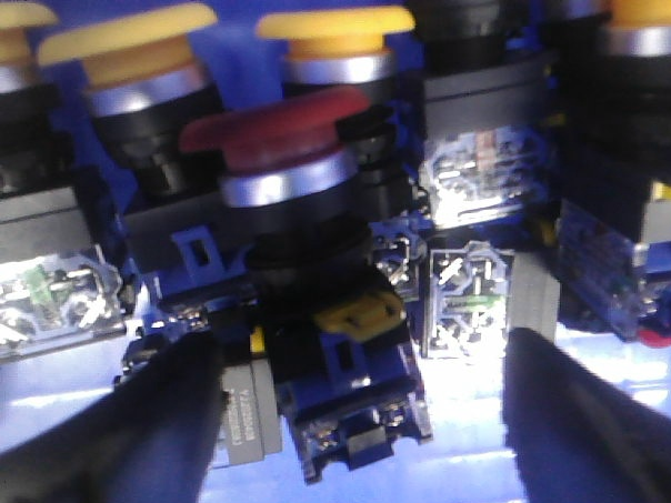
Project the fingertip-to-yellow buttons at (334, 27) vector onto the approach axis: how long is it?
Around 1.2 inches.
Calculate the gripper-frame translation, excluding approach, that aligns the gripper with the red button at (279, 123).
0.5 inches to the left, then 2.2 inches up.
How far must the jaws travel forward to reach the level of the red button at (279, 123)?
Around 0.3 inches.
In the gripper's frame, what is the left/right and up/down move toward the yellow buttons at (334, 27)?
0.1 inches to the left, then 2.9 inches up.
